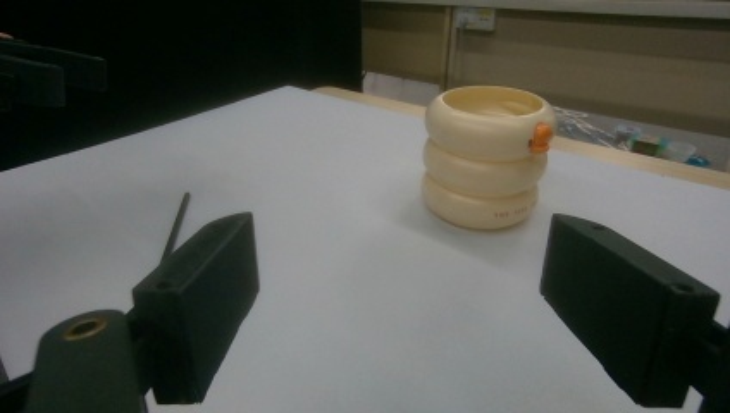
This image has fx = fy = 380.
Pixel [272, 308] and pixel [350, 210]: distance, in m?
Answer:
Estimated: 0.127 metres.
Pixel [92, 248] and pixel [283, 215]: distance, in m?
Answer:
Estimated: 0.162 metres.
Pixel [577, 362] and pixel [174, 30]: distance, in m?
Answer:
Estimated: 1.304 metres.
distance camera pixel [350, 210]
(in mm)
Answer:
Close to 354 millimetres.
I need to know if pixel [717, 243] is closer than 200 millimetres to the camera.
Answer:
No.
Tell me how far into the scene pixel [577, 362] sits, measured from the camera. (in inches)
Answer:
Its depth is about 8.5 inches.
